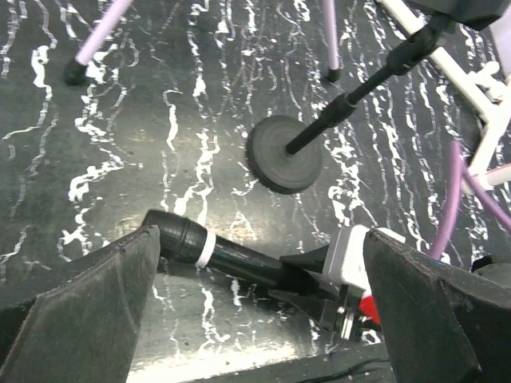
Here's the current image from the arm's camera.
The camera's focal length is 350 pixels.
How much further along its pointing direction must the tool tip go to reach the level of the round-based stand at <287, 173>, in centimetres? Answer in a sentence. In the gripper's forward direction, the gap from the tips to the round-based stand at <287, 173> measures 22.6 cm.
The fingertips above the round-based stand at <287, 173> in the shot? No.
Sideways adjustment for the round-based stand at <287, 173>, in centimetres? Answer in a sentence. I need to move sideways to line up with the round-based stand at <287, 173>, and the move is 3.0 cm right.
